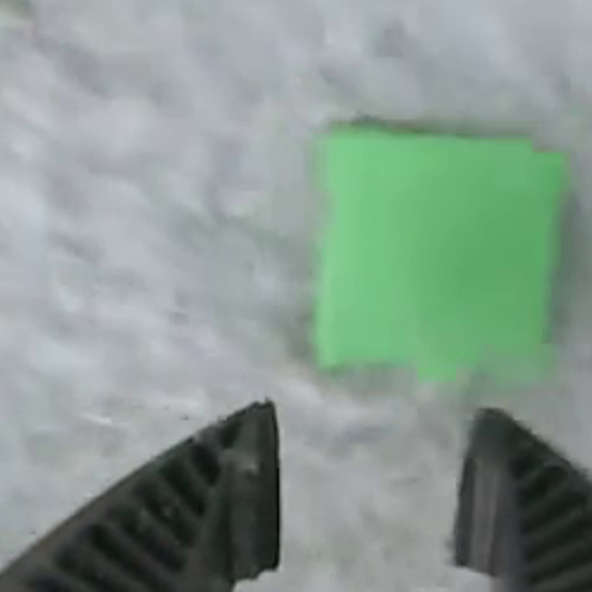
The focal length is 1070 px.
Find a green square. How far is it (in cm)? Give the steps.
Pixel: (435, 251)
Edge pixels: (424, 377), (447, 133)
Size in the image = sqrt((447 - 424)^2 + (377 - 133)^2) = 245 px
Actual size ≈ 4.0 cm
Distance from the camera = focal length * actual size / size in the image = 1070 * 4.0 / 245 = 17.5 cm
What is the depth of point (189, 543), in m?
0.104
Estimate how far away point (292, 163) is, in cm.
16.4
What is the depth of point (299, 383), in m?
0.173
